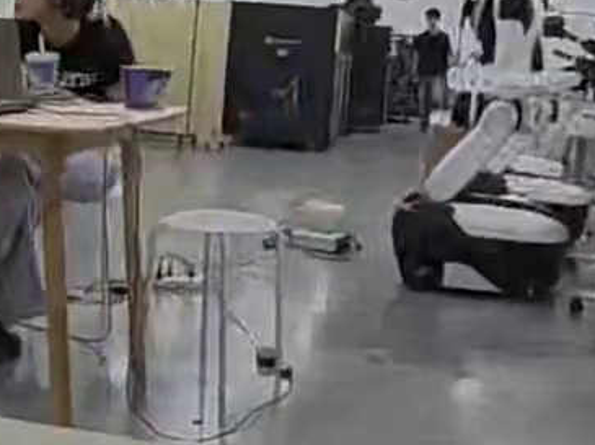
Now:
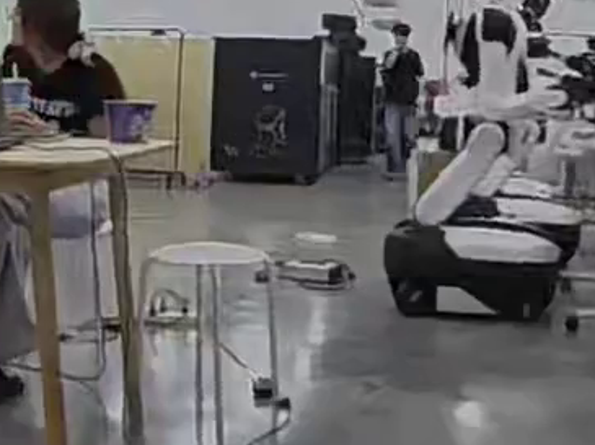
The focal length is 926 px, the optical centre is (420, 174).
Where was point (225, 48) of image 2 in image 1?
[241, 12]
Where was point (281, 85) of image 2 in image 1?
[295, 51]
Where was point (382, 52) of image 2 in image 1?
[399, 22]
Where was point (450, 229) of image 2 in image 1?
[459, 205]
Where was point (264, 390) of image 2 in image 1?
[268, 358]
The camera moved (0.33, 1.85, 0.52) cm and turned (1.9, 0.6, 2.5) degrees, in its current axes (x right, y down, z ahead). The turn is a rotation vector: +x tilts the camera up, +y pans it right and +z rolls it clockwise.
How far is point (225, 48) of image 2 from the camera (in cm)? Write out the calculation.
Match in image 1: (241, 12)
Lens distortion: small
With the camera's turn undone = (241, 12) rotated by (-1.9, -0.6, -2.5) degrees = (226, 51)
Shift in y = 51 − 48 = 3 px, too small to triangulate
Depth ≈ 798.8 cm
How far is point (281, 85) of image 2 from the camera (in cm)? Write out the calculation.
Match in image 1: (295, 51)
Lens distortion: small
With the camera's turn undone = (295, 51) rotated by (-1.9, -0.6, -2.5) degrees = (281, 88)
Shift in y = 88 − 85 = 3 px, too small to triangulate
Depth ≈ 807.0 cm
